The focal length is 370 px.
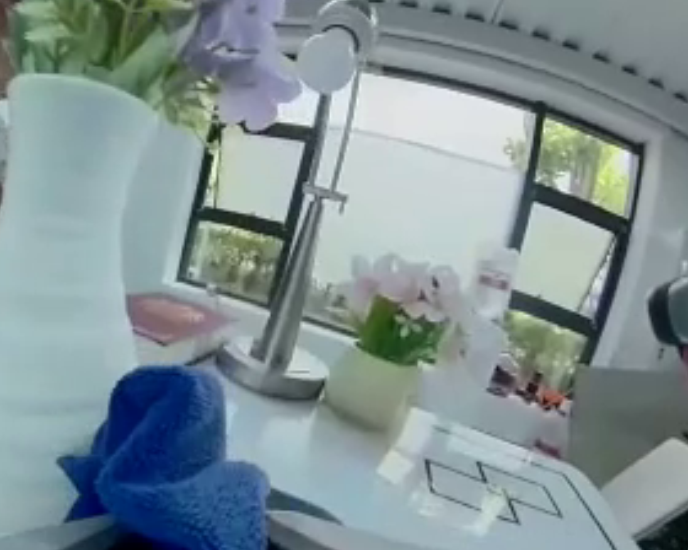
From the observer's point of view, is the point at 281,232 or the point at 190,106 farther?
the point at 281,232

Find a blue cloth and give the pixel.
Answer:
(183, 541)

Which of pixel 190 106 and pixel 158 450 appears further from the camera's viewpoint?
pixel 190 106

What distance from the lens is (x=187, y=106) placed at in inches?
6.47

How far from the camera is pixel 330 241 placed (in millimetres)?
3104

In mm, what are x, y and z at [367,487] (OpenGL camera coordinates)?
(30, -176, -295)

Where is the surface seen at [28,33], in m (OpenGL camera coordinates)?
(-0.081, 0.076, -0.073)

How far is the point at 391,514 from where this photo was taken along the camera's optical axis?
26.9 cm

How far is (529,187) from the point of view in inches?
121.47

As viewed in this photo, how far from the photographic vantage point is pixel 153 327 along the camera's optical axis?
0.368m

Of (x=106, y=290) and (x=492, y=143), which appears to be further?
(x=492, y=143)

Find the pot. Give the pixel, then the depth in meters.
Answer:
(33,352), 0.094 meters

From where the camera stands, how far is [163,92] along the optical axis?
14.1cm

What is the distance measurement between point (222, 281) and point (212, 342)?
284.1 cm

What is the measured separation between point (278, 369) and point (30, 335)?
370 millimetres

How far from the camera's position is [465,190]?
3.090m

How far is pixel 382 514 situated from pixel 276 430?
12.6 cm

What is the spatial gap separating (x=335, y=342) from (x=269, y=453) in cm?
262.3

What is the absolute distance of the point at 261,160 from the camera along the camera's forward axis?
10.265ft
